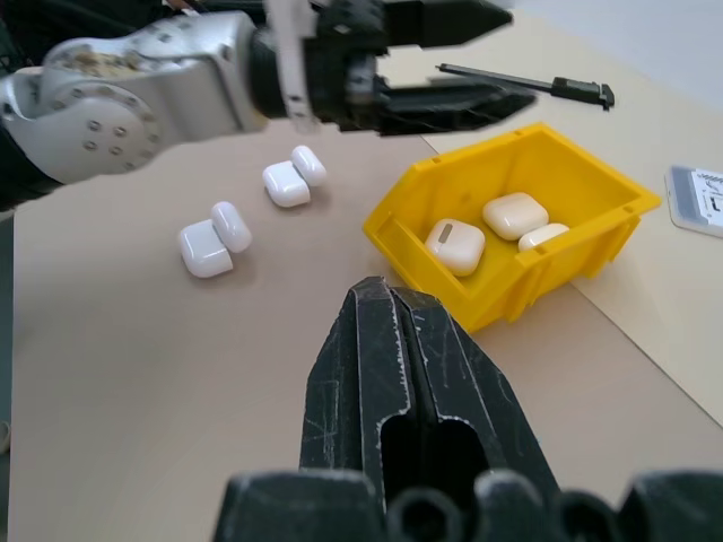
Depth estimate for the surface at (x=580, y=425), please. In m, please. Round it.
0.26 meters
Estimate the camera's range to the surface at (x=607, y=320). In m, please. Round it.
0.32 meters
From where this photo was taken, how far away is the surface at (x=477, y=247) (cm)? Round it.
33 centimeters
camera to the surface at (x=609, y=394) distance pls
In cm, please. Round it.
28 centimeters
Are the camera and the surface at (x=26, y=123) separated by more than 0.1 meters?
Yes
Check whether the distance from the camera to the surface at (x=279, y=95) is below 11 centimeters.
No
